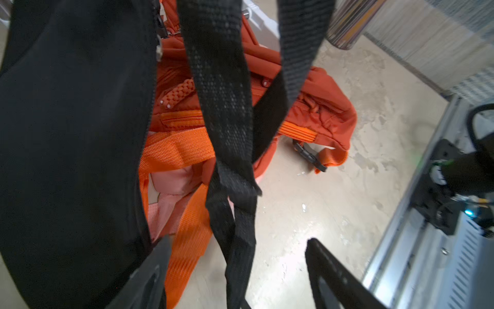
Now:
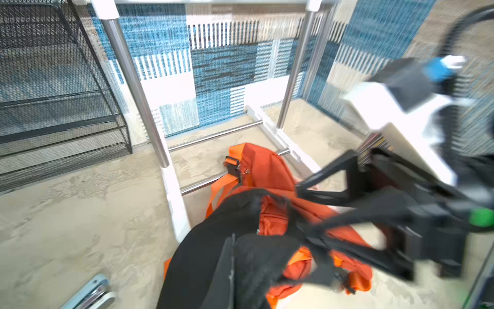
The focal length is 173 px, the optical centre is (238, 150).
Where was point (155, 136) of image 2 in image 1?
out of view
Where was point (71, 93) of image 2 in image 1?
out of view
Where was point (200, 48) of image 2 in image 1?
out of view
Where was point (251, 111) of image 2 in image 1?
out of view
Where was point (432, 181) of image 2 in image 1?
moved
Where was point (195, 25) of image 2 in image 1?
out of view
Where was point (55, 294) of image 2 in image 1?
out of view
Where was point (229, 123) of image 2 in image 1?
out of view
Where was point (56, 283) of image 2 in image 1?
out of view
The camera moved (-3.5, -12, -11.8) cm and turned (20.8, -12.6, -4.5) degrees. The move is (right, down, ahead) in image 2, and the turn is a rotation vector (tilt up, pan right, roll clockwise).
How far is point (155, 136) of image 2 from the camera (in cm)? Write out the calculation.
Match in image 1: out of view, so can't triangulate
Estimated depth ≈ 38.5 cm
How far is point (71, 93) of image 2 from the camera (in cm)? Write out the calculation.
Match in image 1: out of view, so can't triangulate
Estimated depth ≈ 42.6 cm
